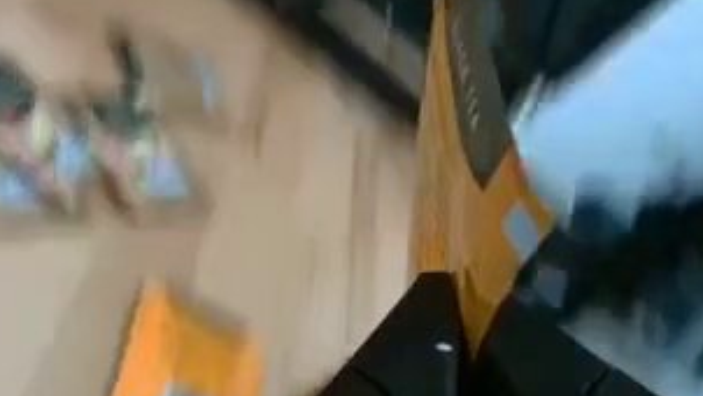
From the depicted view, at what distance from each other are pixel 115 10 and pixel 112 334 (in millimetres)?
241

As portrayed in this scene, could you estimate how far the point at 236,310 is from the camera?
1.226 ft

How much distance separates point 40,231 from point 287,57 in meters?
0.336

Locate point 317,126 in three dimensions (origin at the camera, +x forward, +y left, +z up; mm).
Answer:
(574, 26, 54)

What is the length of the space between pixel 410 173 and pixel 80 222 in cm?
36.0

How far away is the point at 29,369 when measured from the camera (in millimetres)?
273

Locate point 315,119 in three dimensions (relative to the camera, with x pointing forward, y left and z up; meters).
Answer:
(0.583, 0.028, 0.061)

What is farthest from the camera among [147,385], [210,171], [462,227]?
[210,171]

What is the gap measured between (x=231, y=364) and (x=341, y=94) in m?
0.350

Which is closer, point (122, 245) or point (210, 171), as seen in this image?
point (122, 245)

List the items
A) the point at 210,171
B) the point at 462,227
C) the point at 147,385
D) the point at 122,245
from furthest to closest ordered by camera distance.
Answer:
1. the point at 210,171
2. the point at 122,245
3. the point at 147,385
4. the point at 462,227

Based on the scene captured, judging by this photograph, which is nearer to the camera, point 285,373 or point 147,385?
point 147,385

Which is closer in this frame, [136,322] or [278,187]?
[136,322]

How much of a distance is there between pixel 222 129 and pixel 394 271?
0.152m

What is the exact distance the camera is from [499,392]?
0.243ft

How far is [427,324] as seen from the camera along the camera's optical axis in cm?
8.6

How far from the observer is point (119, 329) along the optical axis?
31.4cm

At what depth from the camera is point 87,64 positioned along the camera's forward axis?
0.415m

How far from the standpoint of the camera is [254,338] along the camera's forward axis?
371 mm

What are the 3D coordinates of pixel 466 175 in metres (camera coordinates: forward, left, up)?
(0.102, -0.016, 0.003)

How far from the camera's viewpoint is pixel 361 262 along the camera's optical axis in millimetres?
494

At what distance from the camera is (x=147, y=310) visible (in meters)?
0.327
